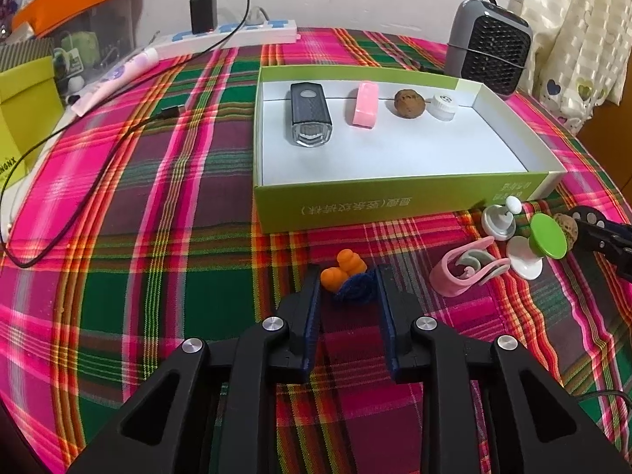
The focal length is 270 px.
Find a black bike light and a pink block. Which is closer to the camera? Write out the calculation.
Black bike light: at (308, 119), depth ≈ 17.0 cm
Pink block: at (364, 103), depth ≈ 19.9 cm
Compare the depths: 17.0 < 19.9
Answer: black bike light
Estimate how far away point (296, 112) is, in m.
0.175
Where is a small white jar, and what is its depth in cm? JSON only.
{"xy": [444, 105], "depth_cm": 23.0}
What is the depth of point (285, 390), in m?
0.090
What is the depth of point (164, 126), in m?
0.188
